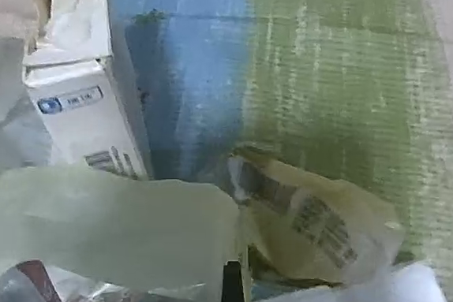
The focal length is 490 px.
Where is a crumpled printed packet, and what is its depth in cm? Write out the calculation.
Pixel: (315, 221)
Edge pixels: (288, 281), (323, 176)
Span in pixels = √((323 − 288)² + (281 − 176)²) = 111 px
Real span ≈ 4.0 cm
Depth = focal length × real span / span in pixels = 490 × 4.0 / 111 = 17.7 cm
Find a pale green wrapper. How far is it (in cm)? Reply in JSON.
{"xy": [100, 229], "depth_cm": 10.9}
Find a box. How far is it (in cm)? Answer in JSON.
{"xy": [82, 80], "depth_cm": 12.2}
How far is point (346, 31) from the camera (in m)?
0.253
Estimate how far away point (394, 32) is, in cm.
25.0
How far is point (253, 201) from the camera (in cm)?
17.9
